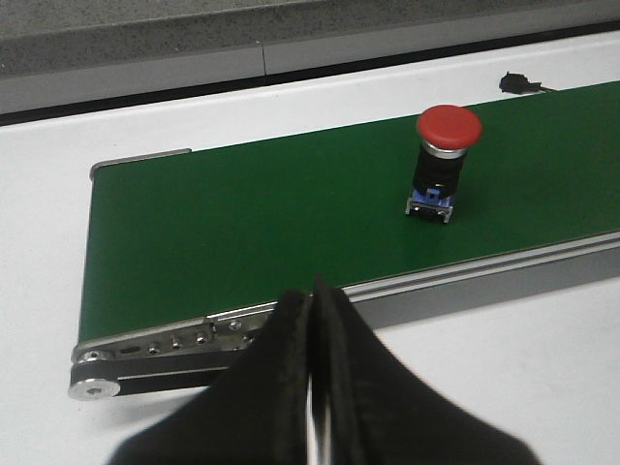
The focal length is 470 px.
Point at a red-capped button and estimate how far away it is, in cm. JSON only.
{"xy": [449, 126], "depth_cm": 27.1}
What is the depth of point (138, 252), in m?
0.325
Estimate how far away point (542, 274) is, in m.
0.362
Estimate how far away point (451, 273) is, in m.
0.316
